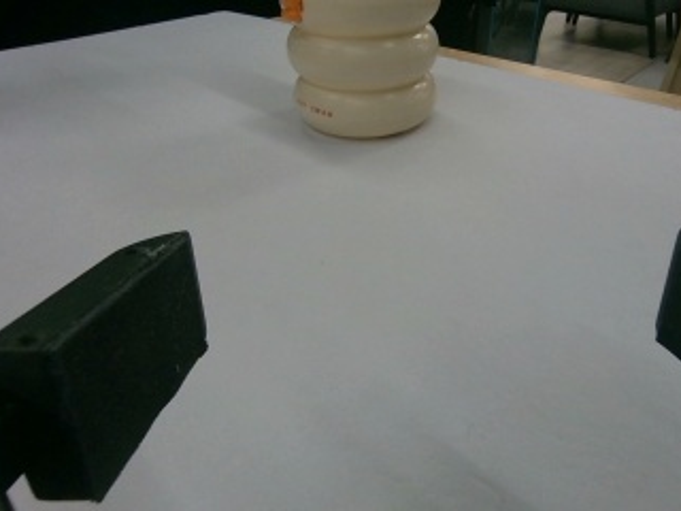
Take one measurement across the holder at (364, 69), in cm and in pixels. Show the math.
Real size ≈ 8.9 cm
Edge pixels: (294, 69), (430, 69)
Apparent size = 430 - 294 = 136 px
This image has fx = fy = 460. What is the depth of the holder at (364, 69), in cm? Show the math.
Depth = focal length * real size / apparent size = 460 * 8.9 / 136 = 30.1 cm
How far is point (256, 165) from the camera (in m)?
0.290
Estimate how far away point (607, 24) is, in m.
3.651
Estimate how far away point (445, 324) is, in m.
0.182
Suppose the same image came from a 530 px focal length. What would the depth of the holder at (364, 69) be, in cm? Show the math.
Depth = focal length * real size / apparent size = 530 * 8.9 / 136 = 34.7 cm
